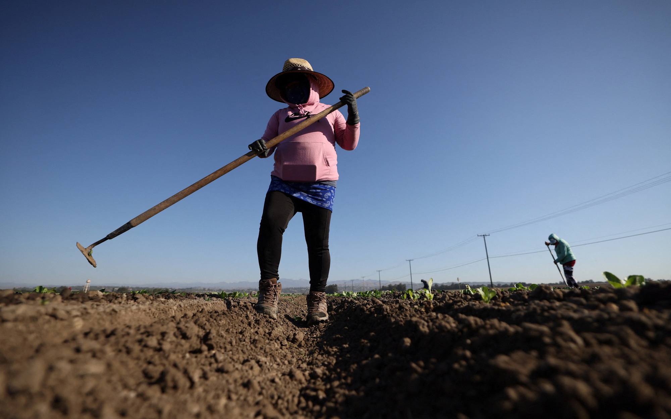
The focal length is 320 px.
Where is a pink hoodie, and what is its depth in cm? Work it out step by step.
Pixel: (309, 141)
Edges: (286, 180), (328, 105)
Size in the image = √((328 − 286)² + (180 − 105)²) = 86 px
Actual size ≈ 52.7 cm
Depth = focal length × actual size ÷ size in the image = 320 × 52.7 ÷ 86 = 196.1 cm
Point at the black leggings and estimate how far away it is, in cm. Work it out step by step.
Pixel: (279, 224)
Edges: (269, 191), (323, 291)
Size in the image = √((323 − 269)² + (291 − 191)²) = 114 px
Actual size ≈ 66.0 cm
Depth = focal length × actual size ÷ size in the image = 320 × 66.0 ÷ 114 = 185.3 cm
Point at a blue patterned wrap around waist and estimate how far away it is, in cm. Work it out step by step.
Pixel: (306, 191)
Edges: (270, 182), (332, 197)
Size in the image = √((332 − 270)² + (197 − 182)²) = 64 px
Actual size ≈ 38.3 cm
Depth = focal length × actual size ÷ size in the image = 320 × 38.3 ÷ 64 = 191.5 cm
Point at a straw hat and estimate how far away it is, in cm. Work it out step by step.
Pixel: (298, 69)
Edges: (268, 80), (329, 78)
Size in the image = √((329 − 268)² + (80 − 78)²) = 61 px
Actual size ≈ 41.2 cm
Depth = focal length × actual size ÷ size in the image = 320 × 41.2 ÷ 61 = 216.1 cm
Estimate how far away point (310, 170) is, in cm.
189.8
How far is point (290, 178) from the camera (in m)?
1.901
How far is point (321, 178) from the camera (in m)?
1.928
